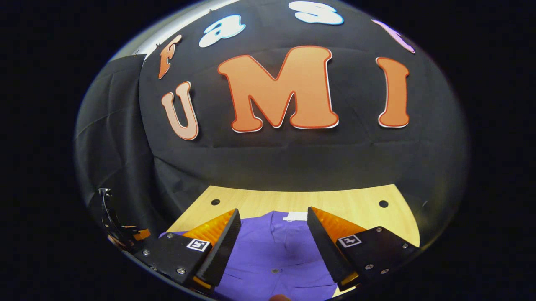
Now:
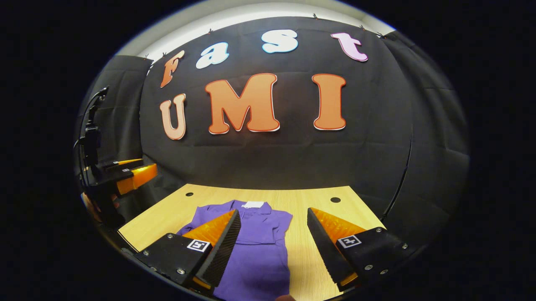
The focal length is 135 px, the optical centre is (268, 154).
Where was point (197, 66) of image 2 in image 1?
[201, 44]
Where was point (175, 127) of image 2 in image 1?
[184, 124]
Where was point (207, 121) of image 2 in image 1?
[228, 114]
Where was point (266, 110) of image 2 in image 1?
[319, 98]
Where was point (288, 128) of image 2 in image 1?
[348, 124]
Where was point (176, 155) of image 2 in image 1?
[193, 157]
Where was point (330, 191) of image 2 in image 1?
[378, 193]
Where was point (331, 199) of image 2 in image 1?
[379, 203]
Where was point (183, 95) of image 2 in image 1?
[187, 83]
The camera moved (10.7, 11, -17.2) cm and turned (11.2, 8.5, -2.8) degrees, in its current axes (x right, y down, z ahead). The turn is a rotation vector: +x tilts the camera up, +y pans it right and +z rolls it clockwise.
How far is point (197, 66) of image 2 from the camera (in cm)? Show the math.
Same point in image 1: (201, 44)
Lens distortion: too large to triangulate
Estimated depth ≈ 50.5 cm
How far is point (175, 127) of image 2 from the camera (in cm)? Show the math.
Same point in image 1: (184, 124)
Lens distortion: too large to triangulate
Estimated depth ≈ 65.9 cm
